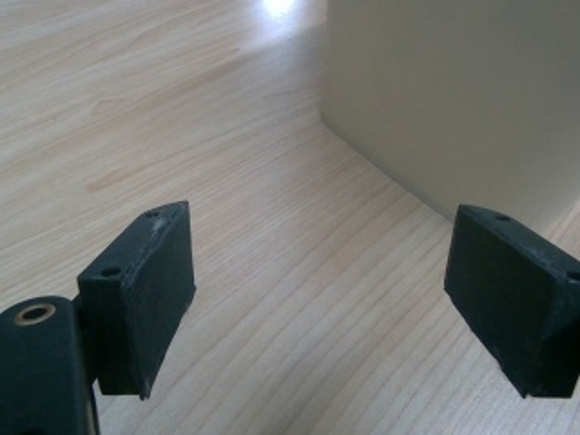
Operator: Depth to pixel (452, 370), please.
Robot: Approximately 0.147m
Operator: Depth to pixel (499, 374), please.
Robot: Approximately 0.147m
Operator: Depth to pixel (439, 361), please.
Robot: Approximately 0.149m
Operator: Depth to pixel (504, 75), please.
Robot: Approximately 0.137m
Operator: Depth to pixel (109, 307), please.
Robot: Approximately 0.067m
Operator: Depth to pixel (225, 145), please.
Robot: Approximately 0.218m
